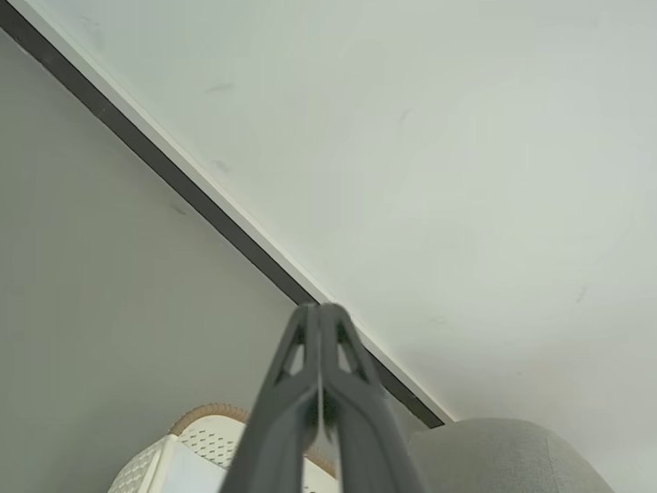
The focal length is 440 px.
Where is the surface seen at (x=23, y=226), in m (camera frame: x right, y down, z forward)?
(-0.382, -0.025, 0.522)

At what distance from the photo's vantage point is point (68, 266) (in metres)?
0.541

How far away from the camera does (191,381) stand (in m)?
0.596

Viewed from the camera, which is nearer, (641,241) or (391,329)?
(641,241)

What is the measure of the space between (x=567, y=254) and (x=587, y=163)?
0.156 metres

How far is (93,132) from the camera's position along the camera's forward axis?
0.687 m

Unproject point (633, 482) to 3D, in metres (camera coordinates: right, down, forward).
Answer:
(0.758, 0.585, 1.032)

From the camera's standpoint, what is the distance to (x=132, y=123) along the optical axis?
0.701 m

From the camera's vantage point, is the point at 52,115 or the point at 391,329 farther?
the point at 391,329

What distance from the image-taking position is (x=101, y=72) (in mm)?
664

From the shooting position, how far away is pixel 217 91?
0.662 m

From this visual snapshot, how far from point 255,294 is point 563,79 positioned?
57.3cm

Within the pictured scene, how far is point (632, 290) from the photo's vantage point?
2.421 feet

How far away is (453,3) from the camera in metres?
0.559

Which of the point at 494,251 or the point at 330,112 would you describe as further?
the point at 494,251

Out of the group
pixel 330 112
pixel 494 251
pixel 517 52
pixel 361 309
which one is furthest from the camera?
pixel 361 309

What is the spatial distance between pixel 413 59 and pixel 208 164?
0.359 metres

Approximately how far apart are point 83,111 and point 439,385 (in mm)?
868

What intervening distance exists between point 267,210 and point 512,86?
1.364ft

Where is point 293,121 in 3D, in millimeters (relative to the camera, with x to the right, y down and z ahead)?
(-54, -188, 670)

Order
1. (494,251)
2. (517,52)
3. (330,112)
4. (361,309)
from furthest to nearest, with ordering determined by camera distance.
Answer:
(361,309), (494,251), (330,112), (517,52)

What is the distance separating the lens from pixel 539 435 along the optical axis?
623mm

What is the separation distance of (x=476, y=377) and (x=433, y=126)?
552 millimetres
